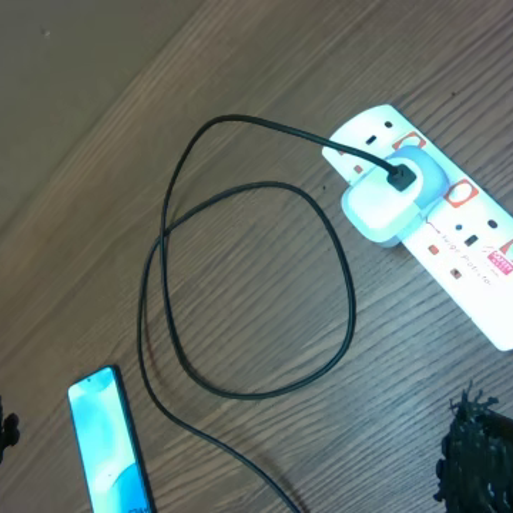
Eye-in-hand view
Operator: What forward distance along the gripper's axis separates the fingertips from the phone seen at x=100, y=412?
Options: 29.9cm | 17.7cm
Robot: 29.9cm
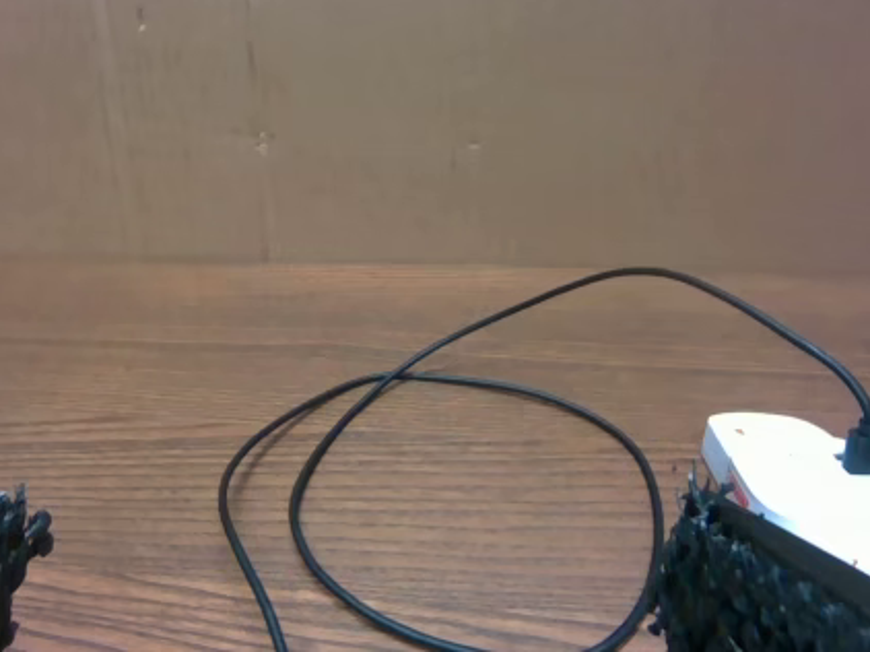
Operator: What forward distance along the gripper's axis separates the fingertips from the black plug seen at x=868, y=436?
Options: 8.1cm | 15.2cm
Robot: 15.2cm
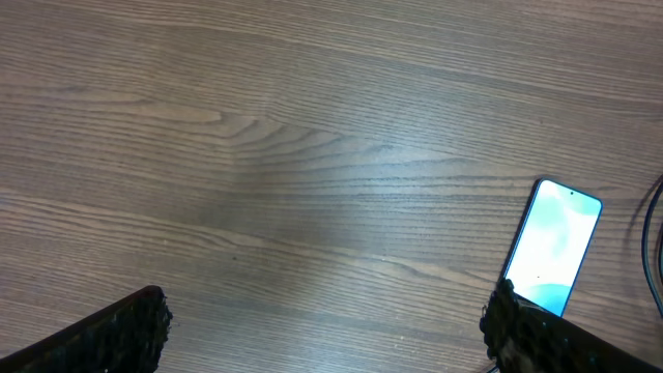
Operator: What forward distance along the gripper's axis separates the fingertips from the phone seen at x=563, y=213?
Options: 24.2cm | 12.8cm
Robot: 24.2cm
